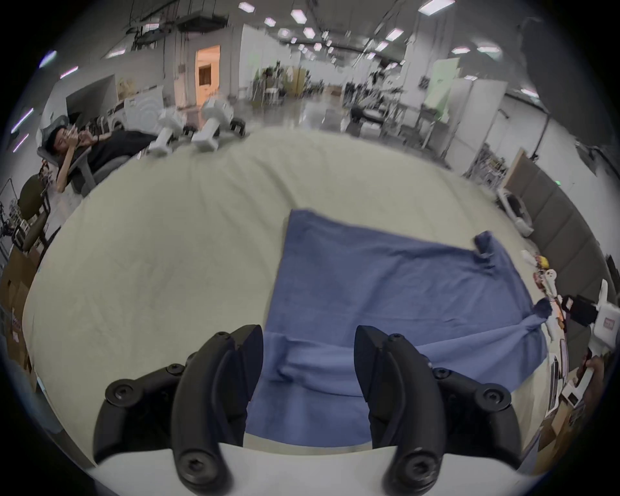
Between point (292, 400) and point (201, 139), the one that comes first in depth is point (292, 400).
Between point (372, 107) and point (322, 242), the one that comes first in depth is point (322, 242).
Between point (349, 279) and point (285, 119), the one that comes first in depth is point (349, 279).
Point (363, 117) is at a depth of 289.6 centimetres.
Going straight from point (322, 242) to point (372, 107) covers 420.5 centimetres.
